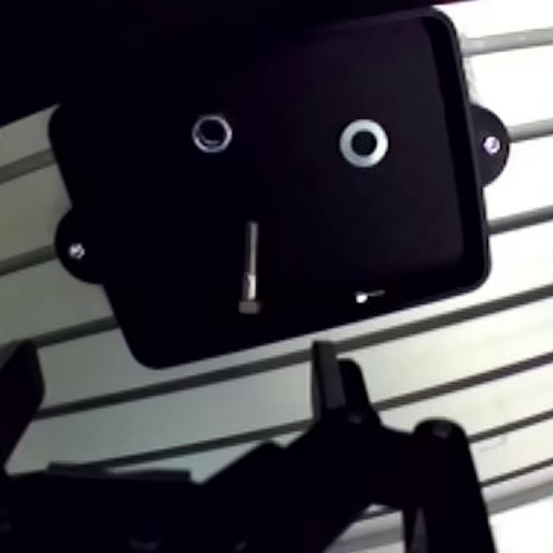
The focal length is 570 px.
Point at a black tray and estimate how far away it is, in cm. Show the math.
Pixel: (374, 244)
Opposite edges: (242, 42), (314, 329)
Span in pixels = √((314 − 242)² + (329 − 42)²) = 296 px
Physical span ≈ 15.1 cm
Depth = focal length × physical span ÷ span in pixels = 570 × 15.1 ÷ 296 = 29.1 cm
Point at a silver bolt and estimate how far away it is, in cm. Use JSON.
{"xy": [490, 144], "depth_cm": 26.6}
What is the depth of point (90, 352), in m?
0.320
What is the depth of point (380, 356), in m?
0.330
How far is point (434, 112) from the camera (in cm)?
26.4
